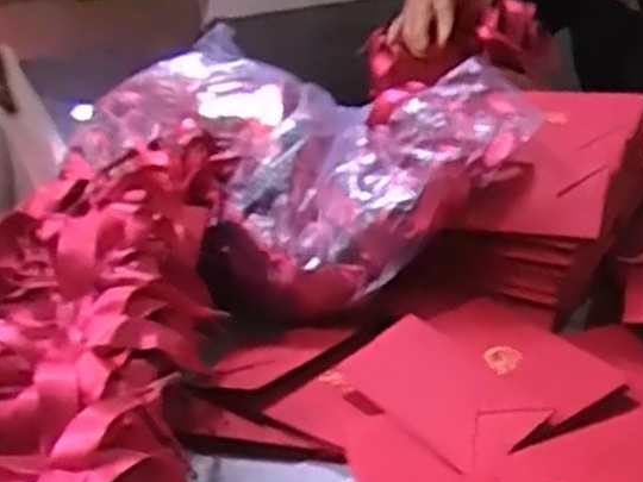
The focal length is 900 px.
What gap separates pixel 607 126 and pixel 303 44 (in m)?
0.535

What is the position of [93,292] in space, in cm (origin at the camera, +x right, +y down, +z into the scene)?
(-13.6, 3.1, 54.6)

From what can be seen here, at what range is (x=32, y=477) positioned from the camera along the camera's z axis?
428 mm

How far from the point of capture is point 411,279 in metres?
0.663

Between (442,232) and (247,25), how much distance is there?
493 mm

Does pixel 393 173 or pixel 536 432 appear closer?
pixel 536 432

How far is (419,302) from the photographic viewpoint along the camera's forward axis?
26.21 inches

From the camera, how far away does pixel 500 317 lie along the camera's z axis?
2.106 feet

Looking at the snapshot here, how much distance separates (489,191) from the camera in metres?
0.675

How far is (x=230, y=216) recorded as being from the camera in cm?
69.0

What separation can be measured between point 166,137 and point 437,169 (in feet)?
0.778

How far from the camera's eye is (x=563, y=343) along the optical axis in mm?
618

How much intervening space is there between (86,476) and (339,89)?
91.5 cm

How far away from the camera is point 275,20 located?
3.567 ft

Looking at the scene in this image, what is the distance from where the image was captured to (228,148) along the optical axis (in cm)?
72.2

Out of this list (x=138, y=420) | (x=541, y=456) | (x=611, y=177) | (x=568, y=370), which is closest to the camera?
(x=138, y=420)

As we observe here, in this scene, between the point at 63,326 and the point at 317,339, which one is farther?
the point at 317,339

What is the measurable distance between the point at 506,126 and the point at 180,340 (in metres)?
0.314

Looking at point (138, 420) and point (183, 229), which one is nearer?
point (138, 420)

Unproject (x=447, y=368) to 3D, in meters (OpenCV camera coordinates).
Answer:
(0.083, 0.085, 0.591)

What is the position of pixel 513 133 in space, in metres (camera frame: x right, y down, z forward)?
(0.149, -0.083, 0.688)

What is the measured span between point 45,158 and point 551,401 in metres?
0.639

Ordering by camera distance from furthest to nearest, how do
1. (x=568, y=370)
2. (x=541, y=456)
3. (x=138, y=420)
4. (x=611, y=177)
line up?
(x=611, y=177) > (x=568, y=370) > (x=541, y=456) > (x=138, y=420)
